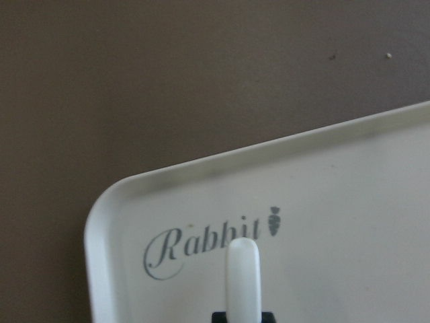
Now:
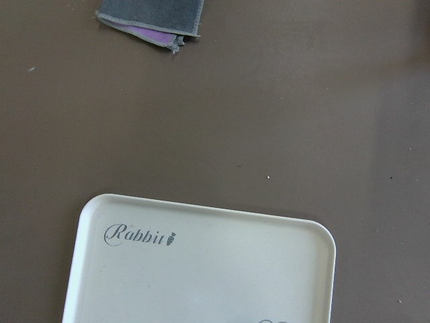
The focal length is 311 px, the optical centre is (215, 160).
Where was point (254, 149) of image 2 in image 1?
[342, 26]
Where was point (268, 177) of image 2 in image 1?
[389, 55]
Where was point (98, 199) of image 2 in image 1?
[107, 199]
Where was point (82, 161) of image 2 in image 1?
[65, 153]
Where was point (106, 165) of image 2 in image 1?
[108, 142]
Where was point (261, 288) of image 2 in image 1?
out of view
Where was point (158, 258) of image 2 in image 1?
[266, 268]
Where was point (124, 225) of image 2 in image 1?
[176, 230]
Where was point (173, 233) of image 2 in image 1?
[275, 208]
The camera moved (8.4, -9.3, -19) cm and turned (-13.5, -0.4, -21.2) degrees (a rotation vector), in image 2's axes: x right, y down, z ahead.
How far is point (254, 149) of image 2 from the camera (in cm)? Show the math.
Same point in image 1: (342, 26)
Lens distortion: small
Corrected for the turn = (342, 26) rotated by (13.5, 0.4, 21.2) degrees = (420, -5)
Parallax in x = 420 - 254 = 166 px
Pixels from centre = 420 - 215 = 205 px
Depth = (focal length * move right - pixels from centre * move ahead) / parallax = (311 * 8.4 - 205 * (-19)) / 166 = (2612.4 - (-3895)) / 166 = 6507.4 / 166 = 39.2 cm
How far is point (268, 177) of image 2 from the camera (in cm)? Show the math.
Same point in image 1: (389, 55)
Lens distortion: small
Corrected for the turn = (389, 55) rotated by (13.5, 0.4, 21.2) degrees = (450, 47)
Parallax in x = 450 - 268 = 182 px
Pixels from centre = 450 - 215 = 235 px
Depth = (focal length * move right - pixels from centre * move ahead) / parallax = (311 * 8.4 - 235 * (-19)) / 182 = (2612.4 - (-4465)) / 182 = 7077.4 / 182 = 38.9 cm
